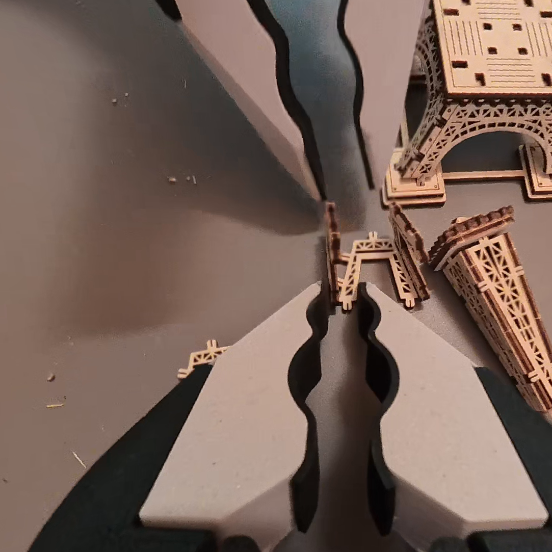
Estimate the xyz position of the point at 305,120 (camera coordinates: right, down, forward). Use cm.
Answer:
(1.2, -4.8, 13.9)

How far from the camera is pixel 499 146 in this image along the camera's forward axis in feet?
0.553

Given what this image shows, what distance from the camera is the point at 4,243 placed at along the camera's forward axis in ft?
0.590

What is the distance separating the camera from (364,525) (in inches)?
4.77

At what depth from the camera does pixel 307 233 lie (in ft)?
0.542

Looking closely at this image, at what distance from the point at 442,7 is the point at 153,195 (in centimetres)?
12.8

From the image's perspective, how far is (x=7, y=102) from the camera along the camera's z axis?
0.678 feet

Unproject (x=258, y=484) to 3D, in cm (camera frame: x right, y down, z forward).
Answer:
(-0.2, 3.5, 6.6)

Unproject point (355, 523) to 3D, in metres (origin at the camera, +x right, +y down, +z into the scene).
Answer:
(0.027, 0.081, 0.122)

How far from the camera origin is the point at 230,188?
0.581 feet

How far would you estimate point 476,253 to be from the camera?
0.428 ft

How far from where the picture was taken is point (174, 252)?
169 millimetres

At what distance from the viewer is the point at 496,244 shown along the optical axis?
129 millimetres
